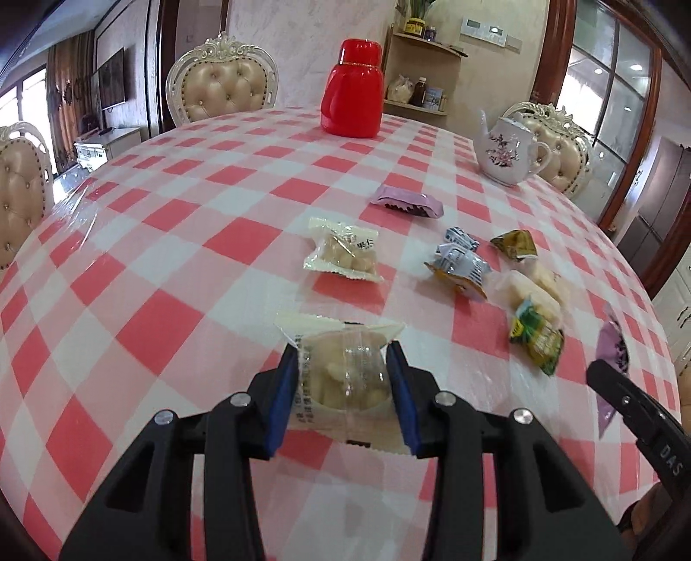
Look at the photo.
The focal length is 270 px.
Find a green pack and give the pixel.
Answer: 536,341
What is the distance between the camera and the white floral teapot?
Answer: About 0.413 m
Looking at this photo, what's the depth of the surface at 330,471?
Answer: About 0.112 m
